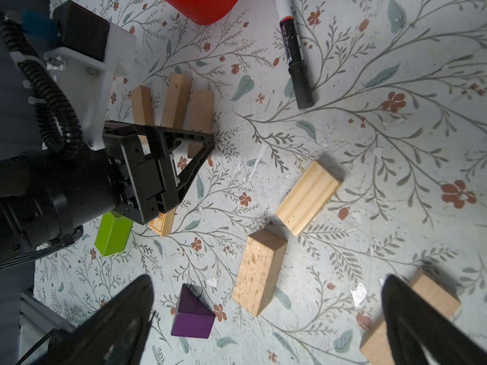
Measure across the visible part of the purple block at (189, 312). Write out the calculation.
Real size ≈ 4.2 cm
Edge pixels: (176, 309), (214, 318)
Apparent size = √((214 − 176)² + (318 − 309)²) = 39 px
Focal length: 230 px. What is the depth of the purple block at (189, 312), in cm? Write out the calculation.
Distance from the camera = focal length × real size / apparent size = 230 × 4.2 / 39 = 24.8 cm
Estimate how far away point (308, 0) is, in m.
0.221
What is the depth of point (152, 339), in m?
0.307
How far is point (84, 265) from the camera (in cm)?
40.3
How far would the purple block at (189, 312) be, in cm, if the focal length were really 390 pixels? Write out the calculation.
Distance from the camera = focal length × real size / apparent size = 390 × 4.2 / 39 = 42.0 cm
